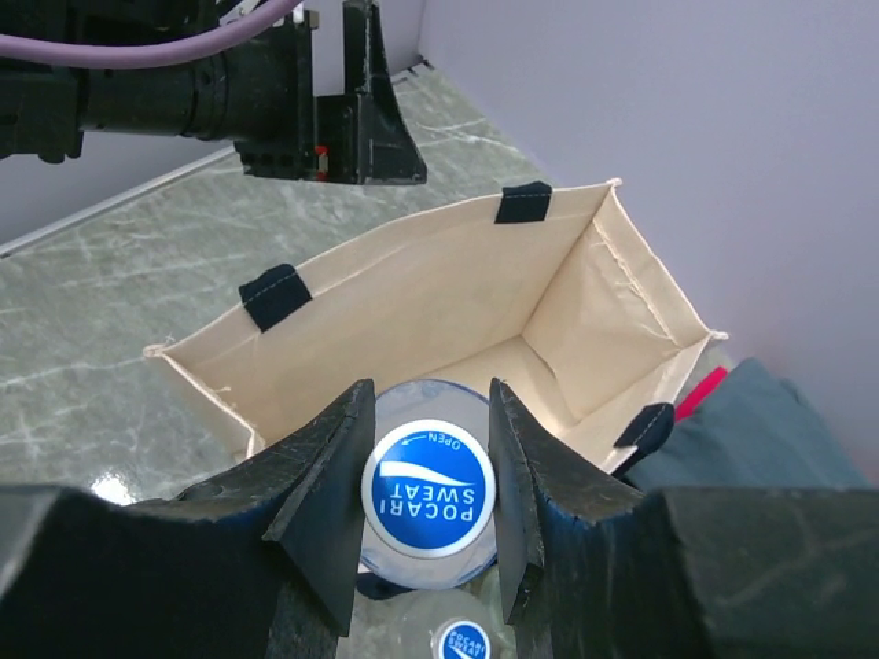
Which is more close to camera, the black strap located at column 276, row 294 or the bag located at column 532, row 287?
The black strap.
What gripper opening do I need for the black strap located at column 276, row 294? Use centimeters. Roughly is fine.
4 centimeters.
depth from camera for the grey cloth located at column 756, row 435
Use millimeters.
547 millimeters.
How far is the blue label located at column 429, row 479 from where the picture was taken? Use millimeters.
111 millimeters.
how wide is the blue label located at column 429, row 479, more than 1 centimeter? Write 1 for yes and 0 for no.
1
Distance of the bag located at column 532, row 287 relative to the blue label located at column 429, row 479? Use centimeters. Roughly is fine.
40 centimeters.
